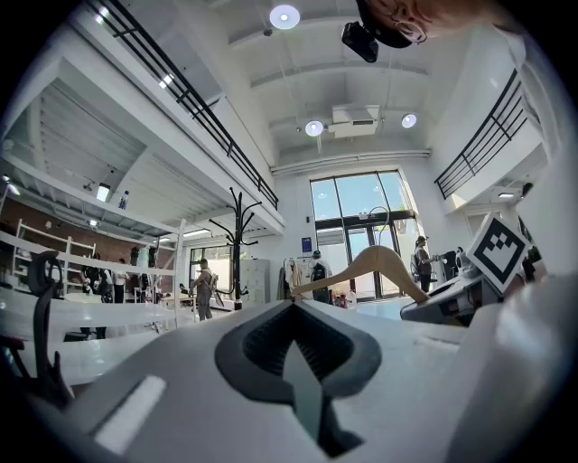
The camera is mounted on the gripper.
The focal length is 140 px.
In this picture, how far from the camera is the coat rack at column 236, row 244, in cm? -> Roughly 84.6 centimeters.
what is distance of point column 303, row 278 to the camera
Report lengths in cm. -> It's 380.0 centimeters away.
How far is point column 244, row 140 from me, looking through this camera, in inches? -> Close to 120.5 inches.
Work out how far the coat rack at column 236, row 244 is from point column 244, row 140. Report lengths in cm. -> The distance is about 340.1 centimeters.
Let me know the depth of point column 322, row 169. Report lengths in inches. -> Approximately 177.0 inches.
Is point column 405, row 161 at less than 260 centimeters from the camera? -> No
